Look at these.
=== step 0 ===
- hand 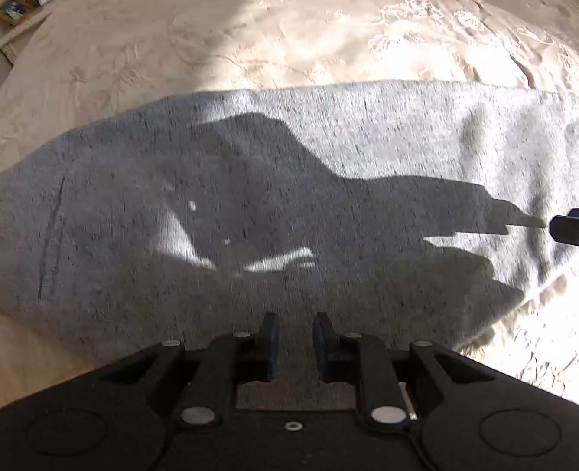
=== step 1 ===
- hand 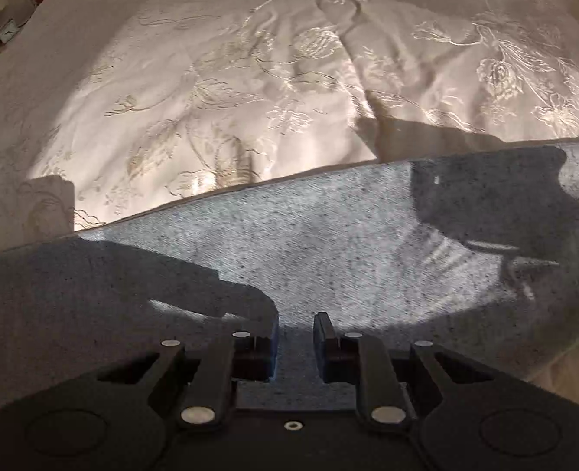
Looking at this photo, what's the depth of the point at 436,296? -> I'd say 19 centimeters.
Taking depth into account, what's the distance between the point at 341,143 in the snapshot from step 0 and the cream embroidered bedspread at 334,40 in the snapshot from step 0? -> The distance is about 17 centimeters.
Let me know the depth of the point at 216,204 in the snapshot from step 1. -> I'd estimate 25 centimeters.
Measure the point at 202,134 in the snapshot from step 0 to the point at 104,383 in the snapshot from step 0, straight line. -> It's about 20 centimeters.
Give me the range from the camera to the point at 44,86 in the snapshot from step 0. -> 36 centimeters or so.
